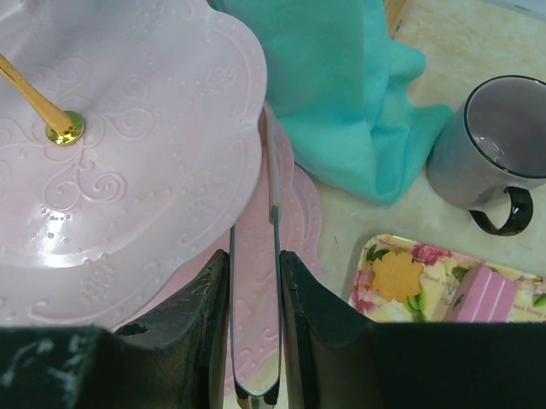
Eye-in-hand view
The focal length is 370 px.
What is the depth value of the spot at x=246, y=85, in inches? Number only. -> 5.4
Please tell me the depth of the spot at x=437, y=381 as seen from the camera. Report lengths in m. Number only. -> 0.031
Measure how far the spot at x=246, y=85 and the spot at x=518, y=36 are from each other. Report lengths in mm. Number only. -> 421
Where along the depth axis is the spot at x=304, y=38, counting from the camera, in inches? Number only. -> 7.3
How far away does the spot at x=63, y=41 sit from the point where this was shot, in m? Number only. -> 0.151
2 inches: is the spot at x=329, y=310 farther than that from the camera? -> Yes.
